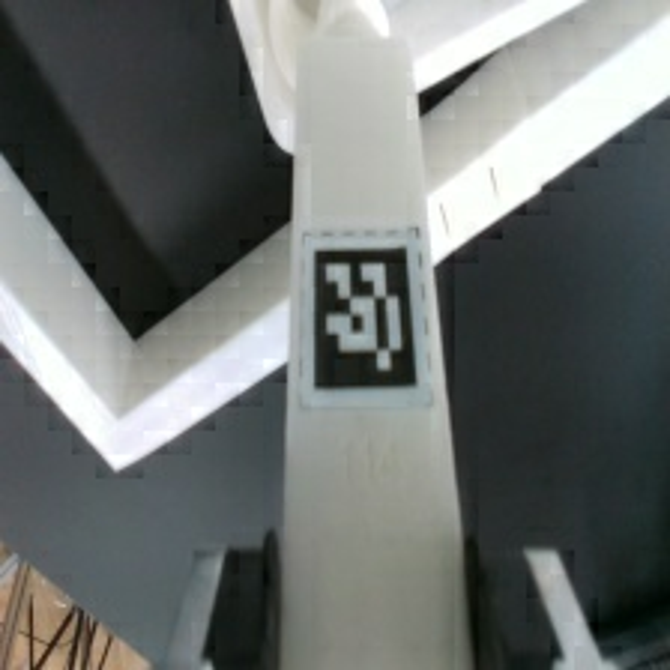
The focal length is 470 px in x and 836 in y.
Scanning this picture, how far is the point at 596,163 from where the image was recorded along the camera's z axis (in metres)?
0.214

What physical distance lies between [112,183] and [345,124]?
0.507 feet

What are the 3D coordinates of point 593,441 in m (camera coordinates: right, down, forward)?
(0.163, 0.040, 0.305)

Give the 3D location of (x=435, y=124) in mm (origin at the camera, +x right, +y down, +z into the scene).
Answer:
(39, -48, 196)

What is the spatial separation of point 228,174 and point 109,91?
0.166 feet

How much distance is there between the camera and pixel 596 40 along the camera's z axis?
16.1cm

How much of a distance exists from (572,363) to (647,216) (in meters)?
0.062

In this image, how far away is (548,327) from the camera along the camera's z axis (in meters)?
0.260

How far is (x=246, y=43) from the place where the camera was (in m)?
0.153

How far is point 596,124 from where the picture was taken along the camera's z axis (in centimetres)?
17.2

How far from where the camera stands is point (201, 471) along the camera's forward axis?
1.011 feet

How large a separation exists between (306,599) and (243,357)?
152 mm

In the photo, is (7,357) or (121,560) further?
(121,560)

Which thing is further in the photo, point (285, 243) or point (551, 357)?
point (551, 357)

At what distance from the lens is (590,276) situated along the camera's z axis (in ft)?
0.801

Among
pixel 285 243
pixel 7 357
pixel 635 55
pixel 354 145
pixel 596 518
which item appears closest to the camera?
pixel 354 145

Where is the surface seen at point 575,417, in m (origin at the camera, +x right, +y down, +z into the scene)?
(0.146, 0.031, 0.294)

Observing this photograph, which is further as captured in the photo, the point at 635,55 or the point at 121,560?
the point at 121,560

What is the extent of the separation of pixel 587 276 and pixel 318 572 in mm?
218

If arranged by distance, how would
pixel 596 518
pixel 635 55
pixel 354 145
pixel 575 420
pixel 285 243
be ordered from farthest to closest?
1. pixel 596 518
2. pixel 575 420
3. pixel 285 243
4. pixel 635 55
5. pixel 354 145

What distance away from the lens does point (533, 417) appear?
0.293 m

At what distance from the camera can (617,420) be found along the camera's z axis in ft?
0.975
